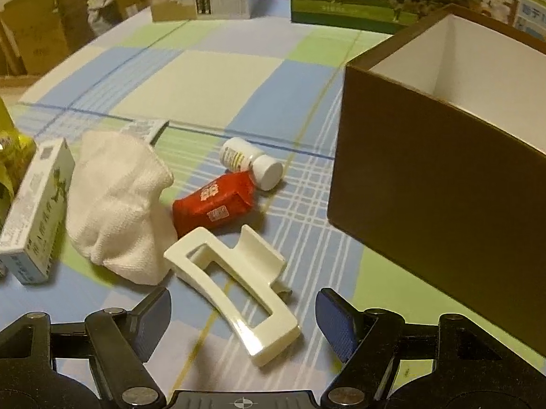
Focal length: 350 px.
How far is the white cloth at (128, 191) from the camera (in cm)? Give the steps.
Actual size: about 8.2 cm
Edge pixels: (110, 269), (140, 140)
Size in pixels = sqrt((140 - 110)^2 + (269 - 140)^2) = 132 px
Depth = focal length * actual size / size in pixels = 350 * 8.2 / 132 = 21.7 cm
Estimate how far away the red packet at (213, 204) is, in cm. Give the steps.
Actual size: about 2.9 cm
Edge pixels: (204, 186), (223, 224)
Size in pixels = sqrt((223 - 204)^2 + (224 - 186)^2) = 42 px
Depth = focal length * actual size / size in pixels = 350 * 2.9 / 42 = 24.2 cm
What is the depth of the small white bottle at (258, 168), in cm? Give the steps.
Actual size: about 5.3 cm
Edge pixels: (222, 146), (279, 181)
Size in pixels = sqrt((279 - 222)^2 + (181 - 146)^2) = 67 px
Depth = focal length * actual size / size in pixels = 350 * 5.3 / 67 = 27.7 cm
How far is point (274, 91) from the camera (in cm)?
37.1
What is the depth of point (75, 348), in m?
0.083
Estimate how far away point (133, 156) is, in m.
0.206
